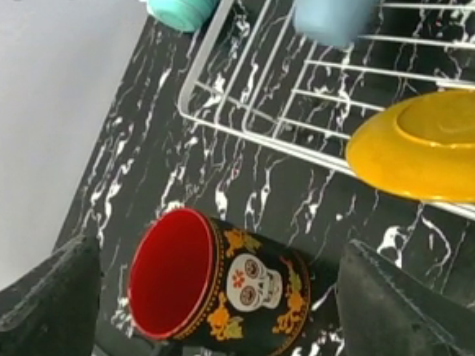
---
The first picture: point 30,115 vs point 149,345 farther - Point 30,115.
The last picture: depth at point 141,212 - 76.2 cm.
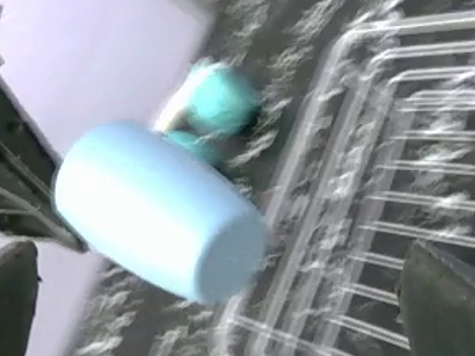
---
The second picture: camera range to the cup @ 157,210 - 31.4 cm.
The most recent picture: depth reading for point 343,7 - 77.9 cm.
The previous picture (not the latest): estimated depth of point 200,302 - 45.8 cm.
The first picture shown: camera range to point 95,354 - 73.3 cm.
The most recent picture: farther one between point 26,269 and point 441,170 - Point 441,170.
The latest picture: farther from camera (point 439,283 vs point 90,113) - Point 90,113.
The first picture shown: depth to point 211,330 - 47.3 cm.
